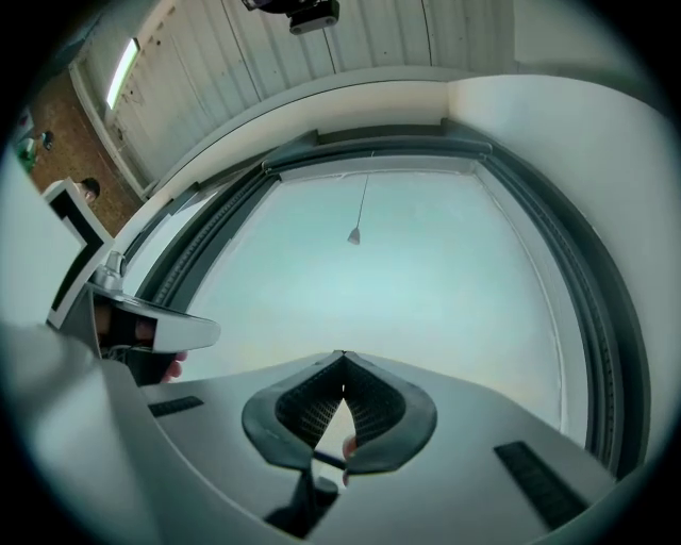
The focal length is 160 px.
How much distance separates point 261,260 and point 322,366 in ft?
1.04

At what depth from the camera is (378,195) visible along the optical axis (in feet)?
1.34

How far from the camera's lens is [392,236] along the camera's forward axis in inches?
12.05

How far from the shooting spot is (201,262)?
34.0cm

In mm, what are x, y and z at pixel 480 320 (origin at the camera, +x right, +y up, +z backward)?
(192, -67, -182)

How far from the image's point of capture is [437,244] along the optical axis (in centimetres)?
27.4

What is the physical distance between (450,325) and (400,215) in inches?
9.94

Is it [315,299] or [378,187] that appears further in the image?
[378,187]

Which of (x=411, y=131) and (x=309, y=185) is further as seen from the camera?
(x=411, y=131)

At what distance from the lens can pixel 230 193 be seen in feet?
1.43

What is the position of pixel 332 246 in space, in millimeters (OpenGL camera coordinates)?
(-23, 55, -320)

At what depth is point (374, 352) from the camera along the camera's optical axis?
191 mm

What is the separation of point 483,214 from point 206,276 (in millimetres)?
713

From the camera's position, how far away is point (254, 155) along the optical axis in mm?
1144

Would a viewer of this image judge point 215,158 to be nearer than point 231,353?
No

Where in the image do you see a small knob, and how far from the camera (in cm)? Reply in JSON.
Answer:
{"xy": [352, 237], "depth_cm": 32.4}

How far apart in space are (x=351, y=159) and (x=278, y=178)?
1.071 feet

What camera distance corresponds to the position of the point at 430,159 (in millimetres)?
429
